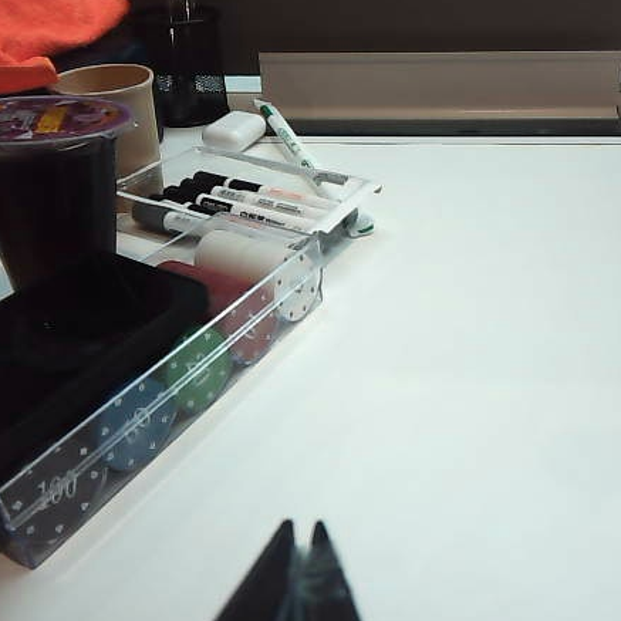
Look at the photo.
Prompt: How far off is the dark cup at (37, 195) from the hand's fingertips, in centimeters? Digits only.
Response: 26.7

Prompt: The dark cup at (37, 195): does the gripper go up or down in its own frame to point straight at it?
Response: down

